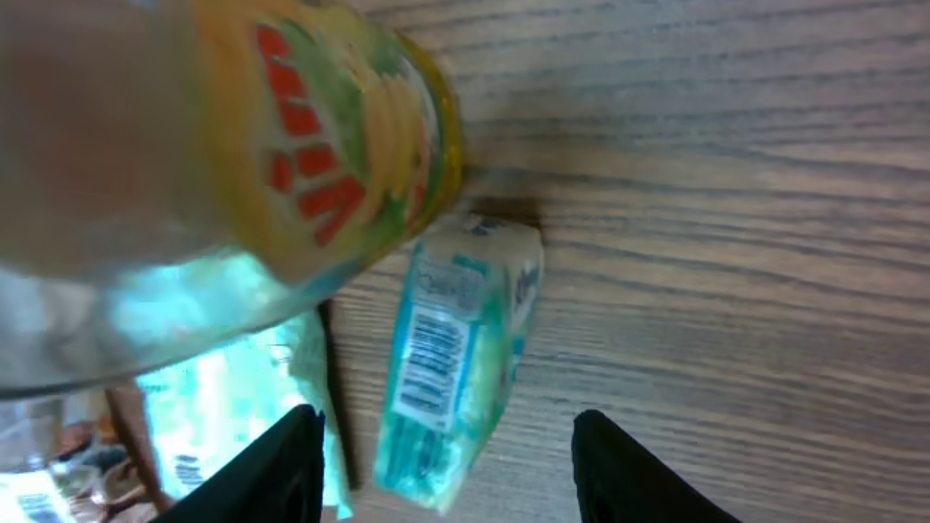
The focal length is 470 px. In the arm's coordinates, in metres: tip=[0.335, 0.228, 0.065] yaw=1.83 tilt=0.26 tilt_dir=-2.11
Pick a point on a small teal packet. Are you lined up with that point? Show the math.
Small teal packet: at (454, 353)
Where the gripper would land: (476, 377)
Gap right in the picture ≈ -0.005 m
Gap up in the picture ≈ 0.007 m
Picture right, in the arm's axes = (cos(yaw), sin(yaw)) = (cos(1.83), sin(1.83)) = (-0.256, 0.967)
Picture up, in the arm's axes = (-sin(yaw), cos(yaw)) = (-0.967, -0.256)
Move = gap right * picture right + gap up * picture up = -0.005 * (-0.256, 0.967) + 0.007 * (-0.967, -0.256) = (-0.005, -0.007) m
Target = tip + move = (0.335, 0.228) + (-0.005, -0.007) = (0.330, 0.221) m
Length of the move = sqrt((-0.005)^2 + (-0.007)^2) = 0.009 m
Lined up (within 0.02 m)? 0.009 < 0.02, so yes
